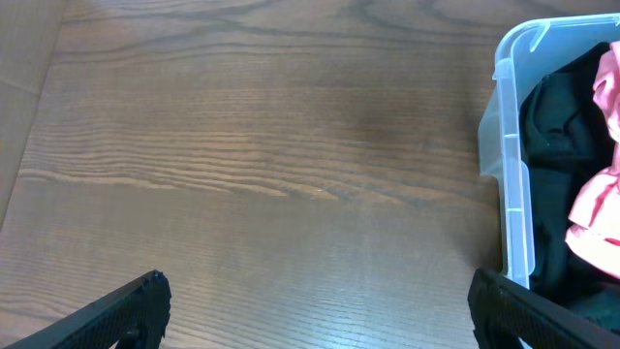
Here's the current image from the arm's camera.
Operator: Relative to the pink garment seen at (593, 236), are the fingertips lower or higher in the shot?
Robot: Lower.
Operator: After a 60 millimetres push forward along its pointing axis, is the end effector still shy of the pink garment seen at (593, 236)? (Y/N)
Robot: Y.
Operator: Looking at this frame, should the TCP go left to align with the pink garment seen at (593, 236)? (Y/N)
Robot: N.
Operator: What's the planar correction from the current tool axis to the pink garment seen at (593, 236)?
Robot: Right 208 millimetres, then down 69 millimetres.
